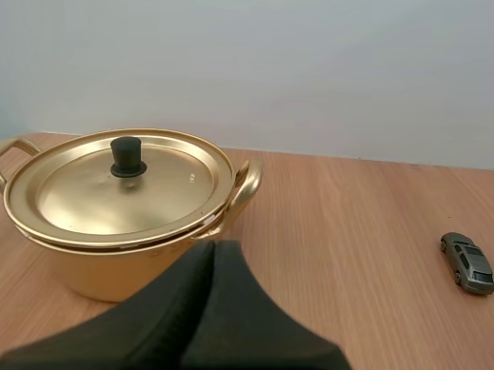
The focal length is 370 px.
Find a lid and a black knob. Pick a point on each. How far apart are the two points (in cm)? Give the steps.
Lid: at (128, 187), depth ≈ 27.0 cm
Black knob: at (128, 165), depth ≈ 27.8 cm
Difference in the image plane ≈ 1.6 cm
Depth difference = 27.8 - 27.0 = 0.8 cm
Straight-line distance = √(difference in the image plane² + depth difference²) = √(1.6² + 0.8²) = 1.8 cm
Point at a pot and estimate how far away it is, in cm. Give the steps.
Pixel: (115, 202)
Edge pixels: (14, 222), (244, 206)
Span in the image = √((244 - 14)² + (222 - 206)²) = 231 px
True span ≈ 14.6 cm
Distance = focal length · true span / span in the image = 370 · 14.6 / 231 = 23.4 cm
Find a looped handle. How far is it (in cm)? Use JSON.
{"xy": [23, 144], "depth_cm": 30.6}
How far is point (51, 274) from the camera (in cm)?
29.5
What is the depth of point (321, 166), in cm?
47.8
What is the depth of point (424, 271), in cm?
32.3
